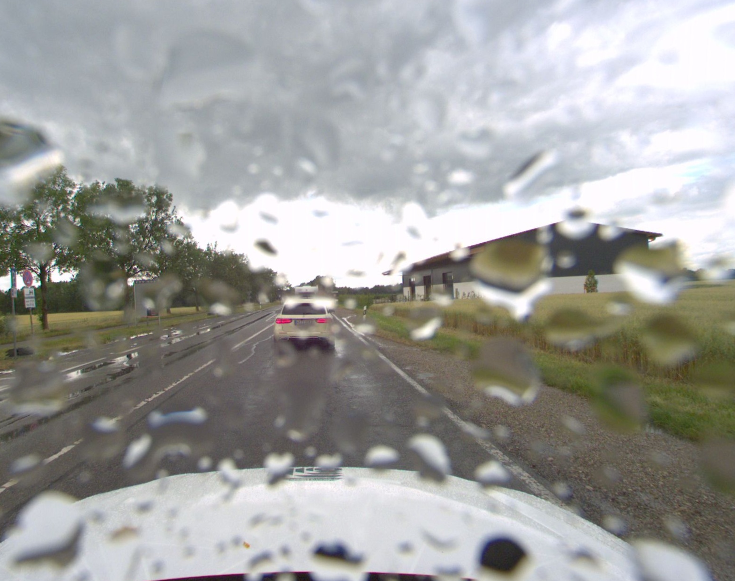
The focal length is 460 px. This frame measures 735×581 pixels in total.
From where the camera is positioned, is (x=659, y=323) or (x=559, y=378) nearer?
(x=559, y=378)

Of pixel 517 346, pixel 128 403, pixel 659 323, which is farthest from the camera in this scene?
pixel 517 346

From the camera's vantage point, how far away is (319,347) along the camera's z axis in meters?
12.9

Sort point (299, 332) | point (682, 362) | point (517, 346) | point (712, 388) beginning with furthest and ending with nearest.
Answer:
1. point (517, 346)
2. point (299, 332)
3. point (682, 362)
4. point (712, 388)

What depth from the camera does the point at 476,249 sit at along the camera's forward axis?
64.9 meters

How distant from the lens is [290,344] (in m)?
12.8

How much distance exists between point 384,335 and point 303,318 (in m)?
4.80

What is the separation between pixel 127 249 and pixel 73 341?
57.9 ft

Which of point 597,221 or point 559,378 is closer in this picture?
point 559,378

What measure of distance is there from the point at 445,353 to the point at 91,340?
1704 centimetres

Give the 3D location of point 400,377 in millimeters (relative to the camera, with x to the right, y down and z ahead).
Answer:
(555, 1605, 8700)

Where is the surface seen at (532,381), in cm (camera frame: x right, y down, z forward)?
(290, 163, 884)

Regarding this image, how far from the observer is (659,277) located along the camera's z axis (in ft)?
204

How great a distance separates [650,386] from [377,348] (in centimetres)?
654

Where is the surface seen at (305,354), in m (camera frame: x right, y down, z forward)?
(-1.76, 1.75, 12.40)

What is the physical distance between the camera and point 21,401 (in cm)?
679

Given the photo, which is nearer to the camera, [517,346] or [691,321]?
[691,321]

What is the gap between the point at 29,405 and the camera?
21.1ft

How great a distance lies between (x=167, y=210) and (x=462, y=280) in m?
47.9

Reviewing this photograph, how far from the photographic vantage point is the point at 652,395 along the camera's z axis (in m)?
7.63

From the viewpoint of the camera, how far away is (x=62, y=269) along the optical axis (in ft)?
102

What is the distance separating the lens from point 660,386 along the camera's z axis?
812 cm

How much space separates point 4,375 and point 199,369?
17.2 ft
